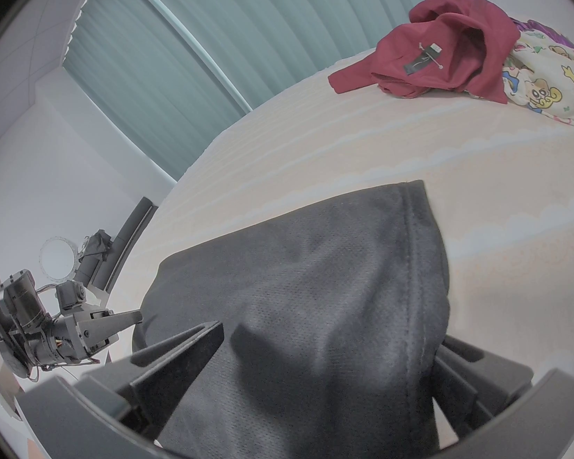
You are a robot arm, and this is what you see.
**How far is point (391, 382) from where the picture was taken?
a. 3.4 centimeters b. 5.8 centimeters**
b.

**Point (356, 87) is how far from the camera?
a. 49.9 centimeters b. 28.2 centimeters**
b.

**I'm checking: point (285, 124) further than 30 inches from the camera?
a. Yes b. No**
b.

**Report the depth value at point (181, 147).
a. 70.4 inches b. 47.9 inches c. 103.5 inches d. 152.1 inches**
a.

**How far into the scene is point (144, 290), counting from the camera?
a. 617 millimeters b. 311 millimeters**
b.

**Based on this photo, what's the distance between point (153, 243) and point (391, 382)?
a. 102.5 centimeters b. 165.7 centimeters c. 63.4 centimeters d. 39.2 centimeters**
c.

